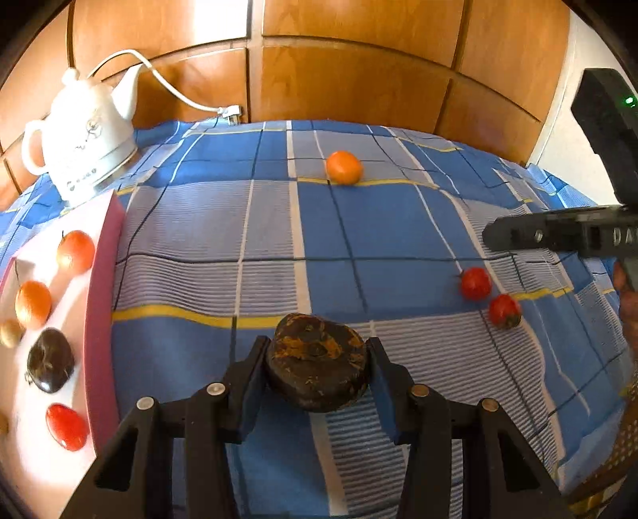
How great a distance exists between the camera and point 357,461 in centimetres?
8.8

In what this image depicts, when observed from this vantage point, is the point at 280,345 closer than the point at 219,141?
Yes

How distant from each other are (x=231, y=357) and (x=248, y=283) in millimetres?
52

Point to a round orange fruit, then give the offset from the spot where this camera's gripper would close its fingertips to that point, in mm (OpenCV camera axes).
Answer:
[344,168], offset (27, -142, 91)

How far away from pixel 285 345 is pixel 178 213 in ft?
0.532

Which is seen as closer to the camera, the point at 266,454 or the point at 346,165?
the point at 266,454

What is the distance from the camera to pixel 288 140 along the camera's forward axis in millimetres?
296

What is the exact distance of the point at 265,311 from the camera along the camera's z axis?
0.459 ft

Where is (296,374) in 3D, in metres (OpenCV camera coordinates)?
(-0.008, 0.036, 0.088)

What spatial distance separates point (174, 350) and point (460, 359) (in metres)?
0.169

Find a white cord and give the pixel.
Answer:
(171, 88)

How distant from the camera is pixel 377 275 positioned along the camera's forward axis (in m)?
0.167

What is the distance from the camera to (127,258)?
145 millimetres

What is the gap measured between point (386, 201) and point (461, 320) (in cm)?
13.4

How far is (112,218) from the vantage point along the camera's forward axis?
148mm

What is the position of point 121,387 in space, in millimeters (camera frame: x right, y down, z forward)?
(-110, 61, 94)

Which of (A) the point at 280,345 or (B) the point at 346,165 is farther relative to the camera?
(B) the point at 346,165

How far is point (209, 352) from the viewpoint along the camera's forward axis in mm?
114

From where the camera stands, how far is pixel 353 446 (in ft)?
0.307
